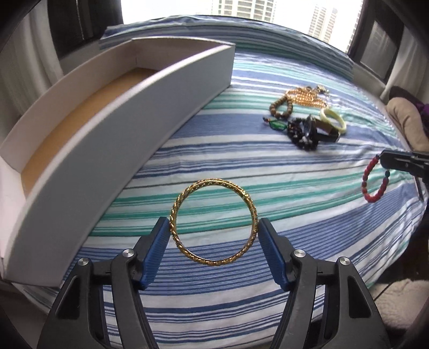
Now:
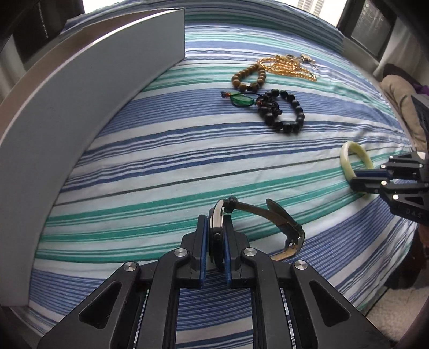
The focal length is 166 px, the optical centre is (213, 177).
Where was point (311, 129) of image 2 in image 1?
[325, 148]
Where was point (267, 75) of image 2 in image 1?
[293, 106]
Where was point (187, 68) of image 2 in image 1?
[234, 94]
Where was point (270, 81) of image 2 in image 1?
[295, 110]
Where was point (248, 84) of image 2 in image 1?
[281, 112]
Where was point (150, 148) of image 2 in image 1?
[219, 152]
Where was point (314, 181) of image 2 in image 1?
[327, 183]
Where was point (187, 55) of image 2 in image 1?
[231, 83]
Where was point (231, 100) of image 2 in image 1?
[270, 124]
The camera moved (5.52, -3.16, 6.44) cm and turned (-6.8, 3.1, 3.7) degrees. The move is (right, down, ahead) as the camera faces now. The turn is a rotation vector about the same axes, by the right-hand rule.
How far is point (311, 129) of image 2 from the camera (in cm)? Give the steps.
Same point in image 1: (325, 148)
Lens distortion: too large to triangulate
Estimated depth ≈ 18.2 cm
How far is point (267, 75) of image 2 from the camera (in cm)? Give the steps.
Same point in image 1: (293, 106)
Lens distortion: too large to triangulate
Estimated depth ≈ 22.4 cm
